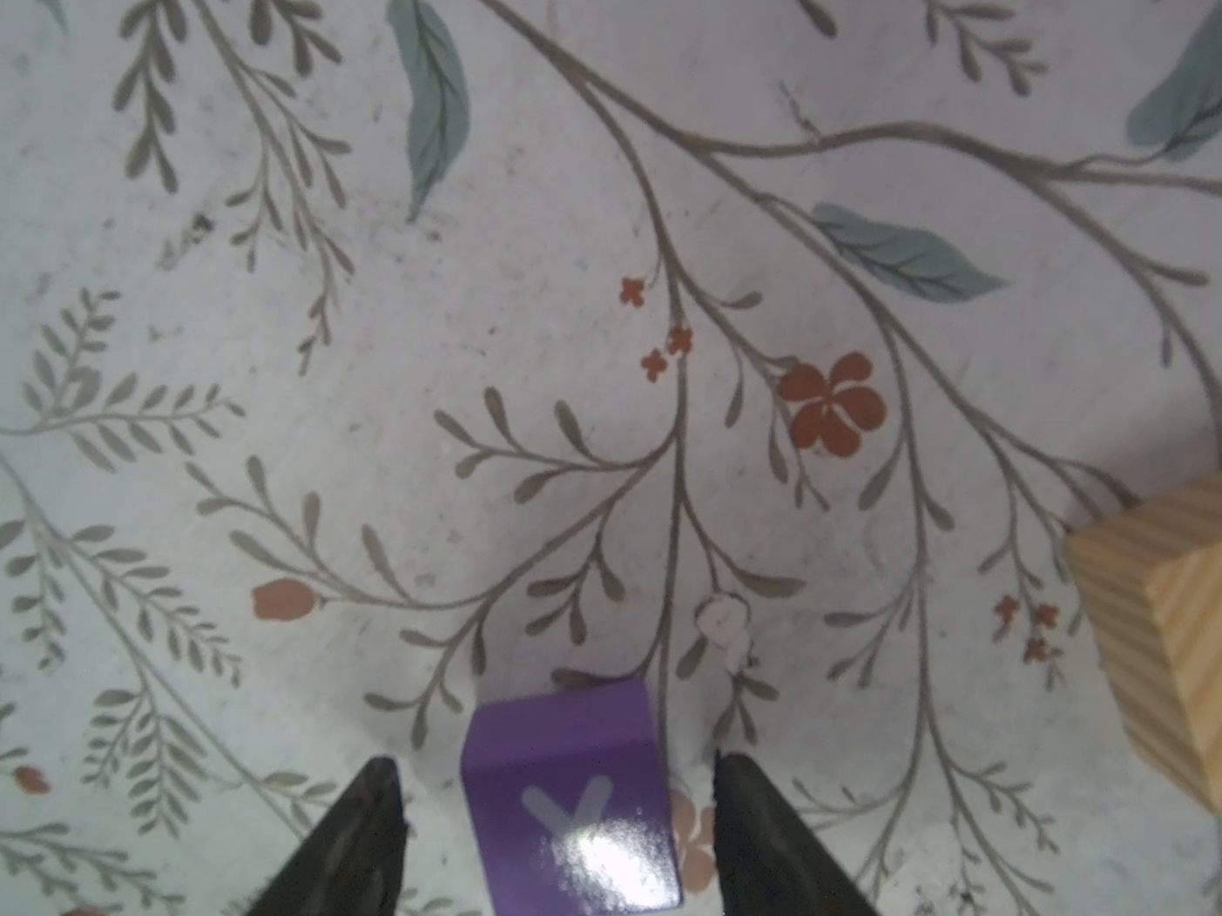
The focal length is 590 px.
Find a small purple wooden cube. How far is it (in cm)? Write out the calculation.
Location: (563, 771)
Endpoints: (474, 825), (667, 790)
Size in pixels = √((667 − 474)² + (825 − 790)²) = 196 px
True size ≈ 3.0 cm
Depth = focal length × true size / size in pixels = 590 × 3.0 / 196 = 9.0 cm
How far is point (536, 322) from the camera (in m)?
0.090
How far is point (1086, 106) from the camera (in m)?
0.082
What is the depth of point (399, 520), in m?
0.097
